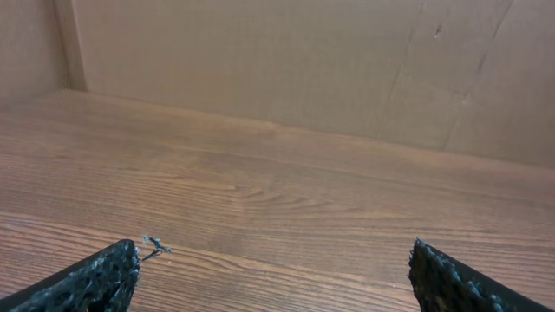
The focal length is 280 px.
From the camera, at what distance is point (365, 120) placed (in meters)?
0.608

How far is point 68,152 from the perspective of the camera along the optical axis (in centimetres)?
43.7

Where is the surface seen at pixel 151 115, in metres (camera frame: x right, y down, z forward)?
(-0.266, -0.085, 0.588)

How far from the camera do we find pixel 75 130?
1.639 ft

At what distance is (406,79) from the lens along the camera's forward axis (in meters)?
0.560

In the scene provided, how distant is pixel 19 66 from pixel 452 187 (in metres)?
0.858

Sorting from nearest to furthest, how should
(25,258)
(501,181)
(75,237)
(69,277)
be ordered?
(69,277) → (25,258) → (75,237) → (501,181)

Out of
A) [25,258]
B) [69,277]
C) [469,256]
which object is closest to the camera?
[69,277]

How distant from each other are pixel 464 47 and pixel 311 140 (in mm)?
333

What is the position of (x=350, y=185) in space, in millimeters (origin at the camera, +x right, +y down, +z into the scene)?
(115, 46, 451)

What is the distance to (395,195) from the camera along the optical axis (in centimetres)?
44.1

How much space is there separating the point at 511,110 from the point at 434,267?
65.3 centimetres

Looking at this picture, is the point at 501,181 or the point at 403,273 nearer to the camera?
the point at 403,273

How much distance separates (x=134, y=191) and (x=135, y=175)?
0.121 ft

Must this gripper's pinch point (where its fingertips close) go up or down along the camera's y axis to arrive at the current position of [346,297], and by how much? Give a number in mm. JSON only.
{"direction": "down", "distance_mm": 106}

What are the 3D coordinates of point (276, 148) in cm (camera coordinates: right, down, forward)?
(-0.4, -1.5, 52.7)

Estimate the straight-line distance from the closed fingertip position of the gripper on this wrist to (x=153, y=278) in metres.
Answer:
0.228

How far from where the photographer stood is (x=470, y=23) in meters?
0.504

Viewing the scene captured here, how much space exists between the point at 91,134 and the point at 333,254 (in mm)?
452

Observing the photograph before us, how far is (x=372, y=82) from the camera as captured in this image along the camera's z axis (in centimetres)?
57.1

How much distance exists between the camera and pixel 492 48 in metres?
0.517

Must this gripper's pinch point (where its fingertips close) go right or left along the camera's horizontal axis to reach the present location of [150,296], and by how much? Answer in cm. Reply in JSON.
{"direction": "left", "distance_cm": 11.5}

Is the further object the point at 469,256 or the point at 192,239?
the point at 469,256

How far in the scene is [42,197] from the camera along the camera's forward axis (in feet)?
1.138

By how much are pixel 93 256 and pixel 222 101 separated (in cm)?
57.7

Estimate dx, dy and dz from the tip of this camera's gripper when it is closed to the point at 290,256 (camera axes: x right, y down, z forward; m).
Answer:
(0.015, 0.077, 0.218)

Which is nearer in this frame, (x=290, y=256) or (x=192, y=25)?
(x=290, y=256)
